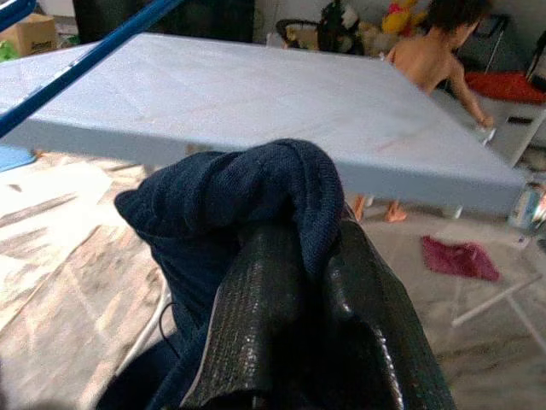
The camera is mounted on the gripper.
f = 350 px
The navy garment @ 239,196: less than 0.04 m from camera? Nope.
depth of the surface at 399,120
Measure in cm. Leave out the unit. 52.1
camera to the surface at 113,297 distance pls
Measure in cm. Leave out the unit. 105.9
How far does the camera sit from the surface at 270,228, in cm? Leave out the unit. 7.5
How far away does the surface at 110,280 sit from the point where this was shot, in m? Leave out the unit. 1.113
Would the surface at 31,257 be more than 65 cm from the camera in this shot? Yep.
